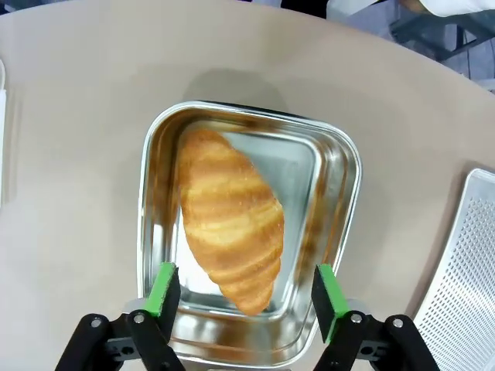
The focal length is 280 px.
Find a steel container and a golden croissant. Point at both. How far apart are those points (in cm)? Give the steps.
Steel container: pixel (339, 178), depth ≈ 17.7 cm
Golden croissant: pixel (230, 218), depth ≈ 17.0 cm
Gap across the image ≈ 7.5 cm
Depth gap = 17.7 - 17.0 = 0.7 cm
Straight-line distance = √(gap across the image² + depth gap²) = √(7.5² + 0.7²) = 7.5 cm
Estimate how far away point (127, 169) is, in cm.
20.8
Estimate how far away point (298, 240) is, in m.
0.221
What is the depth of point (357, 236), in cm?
22.5
